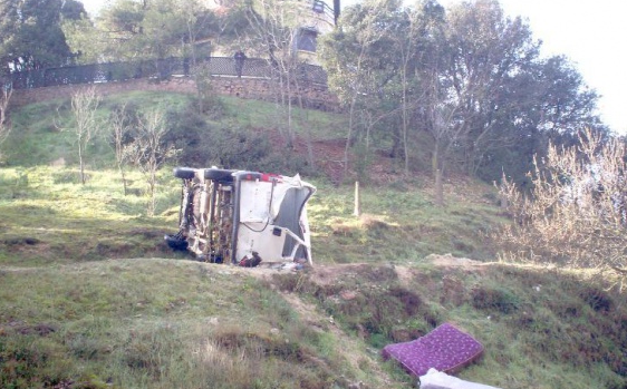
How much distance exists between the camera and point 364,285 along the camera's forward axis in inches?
435

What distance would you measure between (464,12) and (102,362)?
25519 millimetres

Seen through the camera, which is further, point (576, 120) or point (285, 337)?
point (576, 120)

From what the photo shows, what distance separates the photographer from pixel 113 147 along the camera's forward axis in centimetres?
2377

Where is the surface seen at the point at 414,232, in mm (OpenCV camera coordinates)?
(2951, 1109, 18184)

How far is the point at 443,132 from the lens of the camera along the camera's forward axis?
26.8 meters

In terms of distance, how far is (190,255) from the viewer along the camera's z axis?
13.0 metres

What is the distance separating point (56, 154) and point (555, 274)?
17971 mm

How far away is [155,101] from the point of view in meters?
27.5

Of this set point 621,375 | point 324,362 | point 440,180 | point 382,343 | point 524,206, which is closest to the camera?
point 324,362

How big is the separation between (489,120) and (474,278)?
18.1m

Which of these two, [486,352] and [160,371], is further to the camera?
[486,352]

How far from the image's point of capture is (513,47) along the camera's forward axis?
29159 millimetres

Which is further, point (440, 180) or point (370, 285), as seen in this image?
point (440, 180)

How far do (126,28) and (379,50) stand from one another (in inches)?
482

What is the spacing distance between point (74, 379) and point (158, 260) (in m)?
4.17

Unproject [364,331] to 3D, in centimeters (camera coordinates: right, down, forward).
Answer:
(83, 224, 1015)

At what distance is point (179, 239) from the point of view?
1319cm

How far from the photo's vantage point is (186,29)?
95.2 feet

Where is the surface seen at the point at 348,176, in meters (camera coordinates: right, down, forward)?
(1.39, -0.71, 24.67)

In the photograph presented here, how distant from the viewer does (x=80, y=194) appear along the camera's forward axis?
18353 millimetres

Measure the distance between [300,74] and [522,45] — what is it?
1070 cm

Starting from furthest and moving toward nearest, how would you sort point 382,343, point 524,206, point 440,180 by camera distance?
point 440,180
point 524,206
point 382,343
